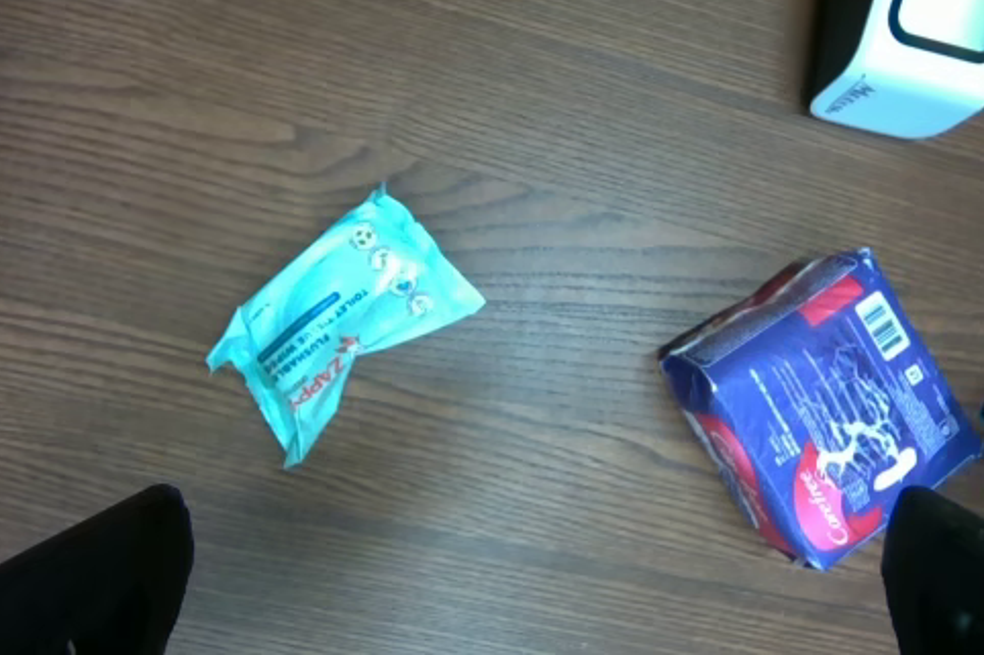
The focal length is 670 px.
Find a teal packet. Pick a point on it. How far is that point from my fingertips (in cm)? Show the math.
Where the fingertips would meet: at (518, 523), depth ≈ 9.5 cm
Teal packet: at (370, 288), depth ≈ 32.8 cm
Ahead = object depth - fingertip depth = 32.8 - 9.5 = 23.3 cm
Right of the fingertips ≈ -7.5 cm
Down from the fingertips ≈ -3.4 cm
Straight-line distance = √(ahead² + right² + down²) = √(23.3² + (-7.5)² + (-3.4)²) = 24.7 cm
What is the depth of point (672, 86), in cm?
39.4
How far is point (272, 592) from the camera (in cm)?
33.3
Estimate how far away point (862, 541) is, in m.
0.31
